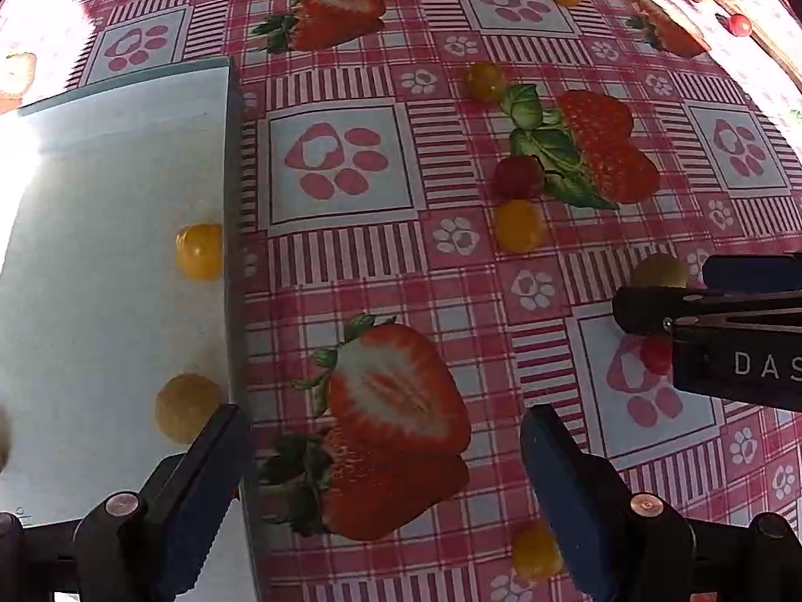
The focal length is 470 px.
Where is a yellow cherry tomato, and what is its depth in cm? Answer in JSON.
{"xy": [197, 247], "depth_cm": 17.3}
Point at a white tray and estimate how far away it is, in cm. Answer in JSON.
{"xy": [45, 312], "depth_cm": 18.0}
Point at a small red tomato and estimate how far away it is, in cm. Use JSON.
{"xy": [516, 175], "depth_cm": 19.4}
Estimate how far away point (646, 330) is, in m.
0.157
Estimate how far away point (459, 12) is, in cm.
25.4
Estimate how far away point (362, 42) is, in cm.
24.3
